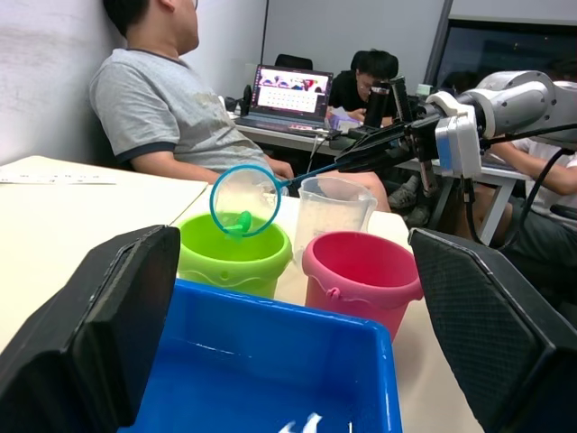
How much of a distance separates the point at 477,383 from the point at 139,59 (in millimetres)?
1023

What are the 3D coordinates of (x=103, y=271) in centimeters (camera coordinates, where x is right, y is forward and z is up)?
(-3.5, 6.6, -1.0)

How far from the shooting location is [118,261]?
0.07 m

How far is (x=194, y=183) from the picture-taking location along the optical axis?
74.4 cm

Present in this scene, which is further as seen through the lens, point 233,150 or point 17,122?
point 233,150

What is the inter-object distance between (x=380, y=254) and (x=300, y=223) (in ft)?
0.43

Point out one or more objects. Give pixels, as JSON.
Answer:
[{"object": "clear cup", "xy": [333, 212]}]

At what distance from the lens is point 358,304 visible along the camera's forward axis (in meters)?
0.30

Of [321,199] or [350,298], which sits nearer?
[350,298]

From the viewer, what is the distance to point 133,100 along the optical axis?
0.85 metres

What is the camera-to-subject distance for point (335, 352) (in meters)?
0.28

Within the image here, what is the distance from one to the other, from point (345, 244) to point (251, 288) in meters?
0.12

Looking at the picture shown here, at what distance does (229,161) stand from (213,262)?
76.2 centimetres

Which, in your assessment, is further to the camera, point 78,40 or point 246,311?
point 78,40

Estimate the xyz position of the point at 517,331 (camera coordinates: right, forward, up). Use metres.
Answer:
(0.038, 0.060, -0.020)

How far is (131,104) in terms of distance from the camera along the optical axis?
844 mm

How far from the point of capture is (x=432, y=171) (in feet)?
1.19

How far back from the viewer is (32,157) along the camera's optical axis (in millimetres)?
725
